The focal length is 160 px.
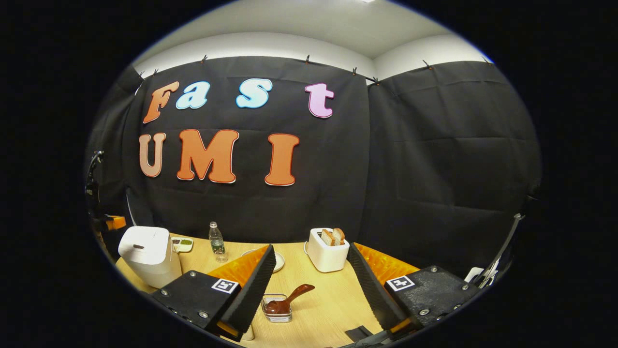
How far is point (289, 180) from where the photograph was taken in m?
0.826

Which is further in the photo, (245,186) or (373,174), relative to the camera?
(373,174)

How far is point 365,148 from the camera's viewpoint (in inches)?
37.41

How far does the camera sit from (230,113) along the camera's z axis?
694 millimetres

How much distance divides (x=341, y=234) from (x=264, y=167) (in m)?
0.523

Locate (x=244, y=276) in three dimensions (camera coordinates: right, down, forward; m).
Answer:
(-0.046, 0.081, 0.079)

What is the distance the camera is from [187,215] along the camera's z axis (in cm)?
65.6

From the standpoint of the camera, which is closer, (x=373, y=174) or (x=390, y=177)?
(x=390, y=177)

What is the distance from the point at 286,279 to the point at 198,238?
595 millimetres

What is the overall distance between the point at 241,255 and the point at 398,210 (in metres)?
0.835

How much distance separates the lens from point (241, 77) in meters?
0.684

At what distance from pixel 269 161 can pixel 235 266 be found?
0.730m

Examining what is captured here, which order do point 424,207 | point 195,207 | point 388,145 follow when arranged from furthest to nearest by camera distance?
point 388,145 > point 195,207 > point 424,207

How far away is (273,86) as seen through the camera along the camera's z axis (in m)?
0.751

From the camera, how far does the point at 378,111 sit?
0.910 m

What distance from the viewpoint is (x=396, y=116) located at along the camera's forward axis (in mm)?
782

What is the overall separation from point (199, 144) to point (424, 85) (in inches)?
52.00

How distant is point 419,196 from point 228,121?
3.505ft

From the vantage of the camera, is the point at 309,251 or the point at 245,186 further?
the point at 245,186

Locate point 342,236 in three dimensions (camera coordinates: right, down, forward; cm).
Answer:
(12.7, 26.8, 53.6)

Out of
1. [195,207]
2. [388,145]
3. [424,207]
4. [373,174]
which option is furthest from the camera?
[373,174]

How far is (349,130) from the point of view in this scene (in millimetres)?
911

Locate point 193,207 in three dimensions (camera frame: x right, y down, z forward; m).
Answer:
(-0.647, 0.208, 0.666)
